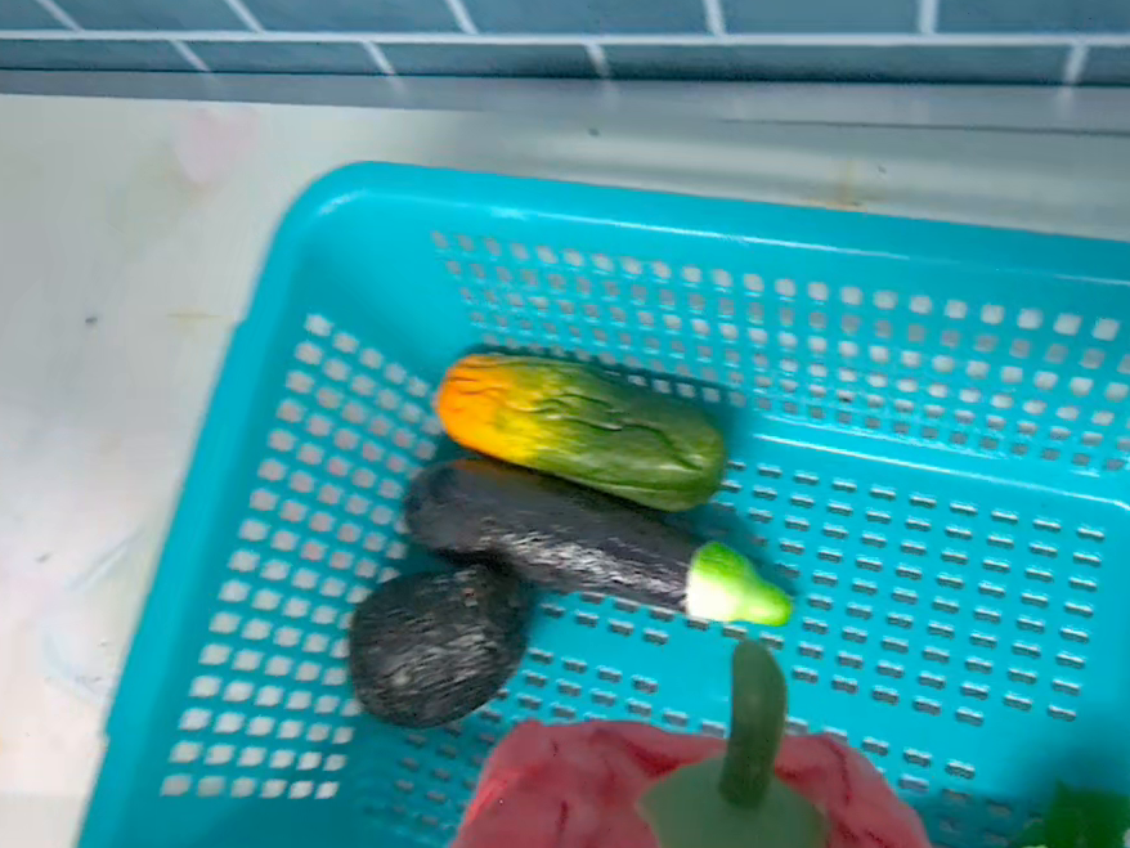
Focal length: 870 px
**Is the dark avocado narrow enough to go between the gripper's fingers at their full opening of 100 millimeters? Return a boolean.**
true

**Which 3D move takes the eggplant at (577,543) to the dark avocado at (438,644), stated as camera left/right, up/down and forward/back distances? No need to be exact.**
left by 50 millimeters / down by 34 millimeters / back by 14 millimeters

